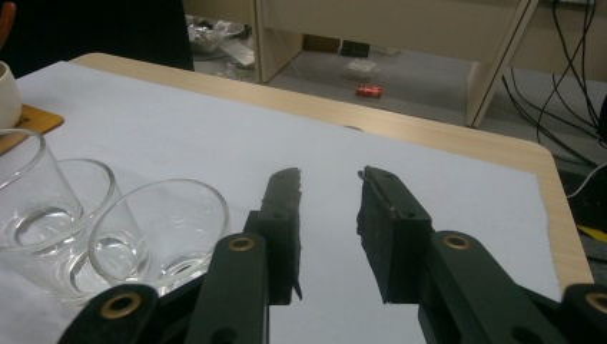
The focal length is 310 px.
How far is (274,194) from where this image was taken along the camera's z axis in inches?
3.53

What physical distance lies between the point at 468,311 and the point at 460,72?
7.814ft

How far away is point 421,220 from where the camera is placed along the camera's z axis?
7.3 cm

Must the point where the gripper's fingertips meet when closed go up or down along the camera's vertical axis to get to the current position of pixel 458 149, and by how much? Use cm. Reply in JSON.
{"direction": "up", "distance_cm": 3.6}

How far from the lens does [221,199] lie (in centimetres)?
18.5

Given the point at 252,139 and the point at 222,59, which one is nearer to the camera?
the point at 252,139

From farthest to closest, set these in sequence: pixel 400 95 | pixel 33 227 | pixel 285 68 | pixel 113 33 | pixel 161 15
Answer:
pixel 285 68 > pixel 400 95 > pixel 161 15 > pixel 113 33 > pixel 33 227

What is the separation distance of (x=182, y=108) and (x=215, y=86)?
0.105m

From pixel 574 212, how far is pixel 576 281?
1.186m

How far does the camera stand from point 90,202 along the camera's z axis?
0.223m

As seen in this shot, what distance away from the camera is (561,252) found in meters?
0.282

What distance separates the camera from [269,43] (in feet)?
5.915

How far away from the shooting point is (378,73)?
2032 mm

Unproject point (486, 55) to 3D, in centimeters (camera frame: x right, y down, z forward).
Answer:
(81.6, -52.5, 138.2)

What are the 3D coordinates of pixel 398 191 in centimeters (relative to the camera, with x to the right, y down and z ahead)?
(2.6, 0.5, 8.6)

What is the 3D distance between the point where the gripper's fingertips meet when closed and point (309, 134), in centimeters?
27.0

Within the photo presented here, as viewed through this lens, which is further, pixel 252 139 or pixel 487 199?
pixel 252 139

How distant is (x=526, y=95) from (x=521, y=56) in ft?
2.138

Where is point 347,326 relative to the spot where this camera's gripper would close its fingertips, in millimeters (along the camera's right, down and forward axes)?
(21, 100, 102)

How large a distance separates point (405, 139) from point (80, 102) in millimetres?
447

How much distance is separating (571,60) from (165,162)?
154.7 cm

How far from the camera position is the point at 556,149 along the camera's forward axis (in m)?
1.461

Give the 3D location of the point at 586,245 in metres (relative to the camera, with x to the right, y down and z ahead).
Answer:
(0.962, 0.249, 1.052)

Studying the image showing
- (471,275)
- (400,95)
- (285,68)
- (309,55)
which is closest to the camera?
(471,275)

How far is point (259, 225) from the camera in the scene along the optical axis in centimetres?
7.6

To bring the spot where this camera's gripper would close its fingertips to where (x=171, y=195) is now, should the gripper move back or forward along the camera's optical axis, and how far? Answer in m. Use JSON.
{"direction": "forward", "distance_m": 0.087}

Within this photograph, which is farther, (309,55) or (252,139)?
(309,55)
